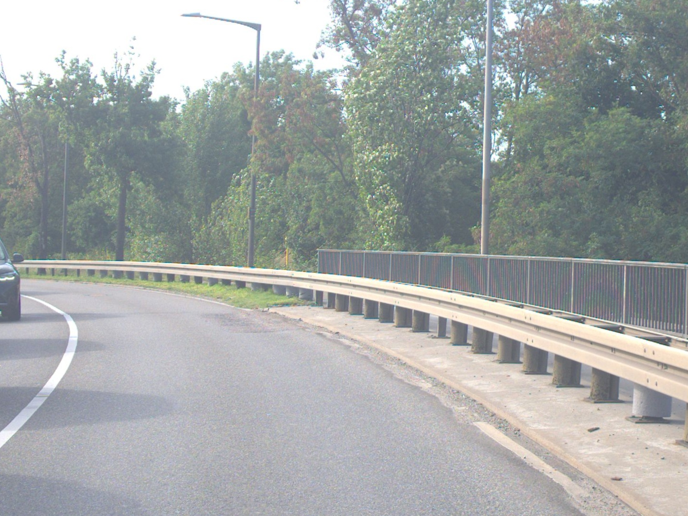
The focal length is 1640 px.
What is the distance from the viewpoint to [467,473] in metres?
10.2

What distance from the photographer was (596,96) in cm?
3356

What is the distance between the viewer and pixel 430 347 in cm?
1926

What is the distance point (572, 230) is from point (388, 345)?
33.5 ft

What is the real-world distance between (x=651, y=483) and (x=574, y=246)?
20679mm

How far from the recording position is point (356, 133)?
144 ft

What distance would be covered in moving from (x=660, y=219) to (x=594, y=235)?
2.09m

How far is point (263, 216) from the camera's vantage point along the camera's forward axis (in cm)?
6664

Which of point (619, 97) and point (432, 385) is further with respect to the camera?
point (619, 97)

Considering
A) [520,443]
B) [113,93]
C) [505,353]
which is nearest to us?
[520,443]

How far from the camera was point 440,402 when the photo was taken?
14.1 metres

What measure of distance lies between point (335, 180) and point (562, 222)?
16.6m

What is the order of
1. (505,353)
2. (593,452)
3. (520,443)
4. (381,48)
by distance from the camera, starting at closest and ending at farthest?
1. (593,452)
2. (520,443)
3. (505,353)
4. (381,48)

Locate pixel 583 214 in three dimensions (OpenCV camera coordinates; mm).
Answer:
(4545, -822, 30989)

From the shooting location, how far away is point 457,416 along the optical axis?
13.0 meters

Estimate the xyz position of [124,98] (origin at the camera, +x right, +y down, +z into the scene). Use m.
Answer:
(-7.55, -5.46, 56.52)

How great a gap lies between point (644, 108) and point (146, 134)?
2521cm

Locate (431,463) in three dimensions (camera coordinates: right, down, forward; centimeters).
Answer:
(57, 133, 1069)

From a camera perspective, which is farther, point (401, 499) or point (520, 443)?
point (520, 443)

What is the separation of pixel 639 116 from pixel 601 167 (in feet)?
9.98

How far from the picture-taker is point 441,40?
125ft

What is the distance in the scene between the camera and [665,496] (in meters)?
8.83
